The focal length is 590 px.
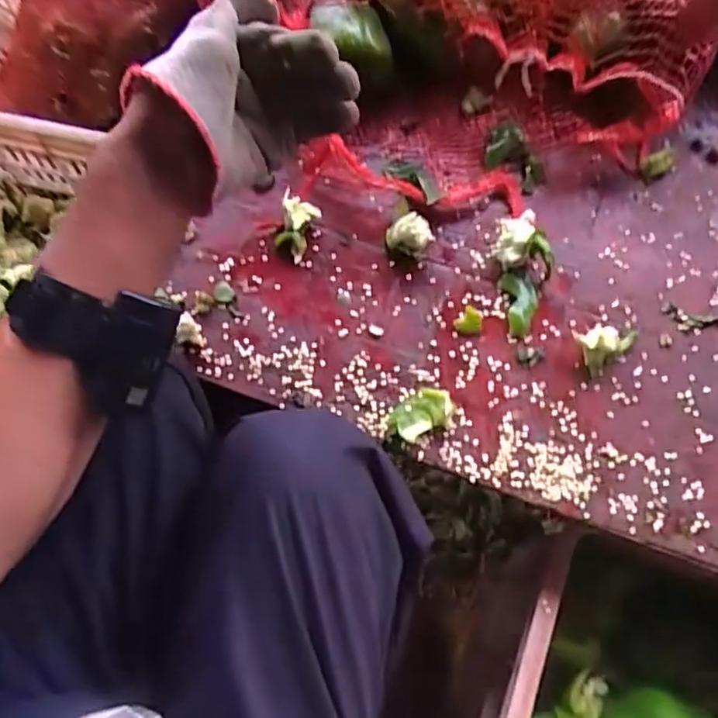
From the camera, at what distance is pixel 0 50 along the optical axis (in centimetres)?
108.9

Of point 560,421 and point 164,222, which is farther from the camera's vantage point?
point 560,421

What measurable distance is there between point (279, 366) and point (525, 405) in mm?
196

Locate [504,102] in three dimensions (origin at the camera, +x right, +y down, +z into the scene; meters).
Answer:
(0.134, -0.236, 0.546)

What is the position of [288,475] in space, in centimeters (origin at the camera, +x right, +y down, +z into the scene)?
(-4.4, 7.3, 36.9)

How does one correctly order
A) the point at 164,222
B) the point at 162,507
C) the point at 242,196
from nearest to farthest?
the point at 164,222, the point at 162,507, the point at 242,196

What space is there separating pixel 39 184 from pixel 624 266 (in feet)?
2.290

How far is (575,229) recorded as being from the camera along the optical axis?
0.503 meters

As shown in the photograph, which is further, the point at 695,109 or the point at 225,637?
the point at 695,109

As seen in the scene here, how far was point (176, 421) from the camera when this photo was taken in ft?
1.343

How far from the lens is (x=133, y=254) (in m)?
0.335

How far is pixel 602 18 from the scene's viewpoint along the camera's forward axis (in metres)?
0.478

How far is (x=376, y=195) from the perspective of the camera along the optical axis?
514 millimetres

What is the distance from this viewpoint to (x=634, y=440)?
44.4cm

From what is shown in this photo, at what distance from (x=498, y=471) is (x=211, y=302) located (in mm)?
269

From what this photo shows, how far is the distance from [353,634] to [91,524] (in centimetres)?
17.6

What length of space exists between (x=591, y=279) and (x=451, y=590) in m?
0.438

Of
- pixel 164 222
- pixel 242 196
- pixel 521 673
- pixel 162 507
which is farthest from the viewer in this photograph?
pixel 242 196

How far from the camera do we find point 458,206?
0.520 meters

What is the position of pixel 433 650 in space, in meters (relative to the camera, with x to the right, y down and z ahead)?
(0.086, 0.335, 0.681)

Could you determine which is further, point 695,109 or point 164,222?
point 695,109

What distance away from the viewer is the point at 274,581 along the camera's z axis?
362mm

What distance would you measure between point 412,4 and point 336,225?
0.675 feet
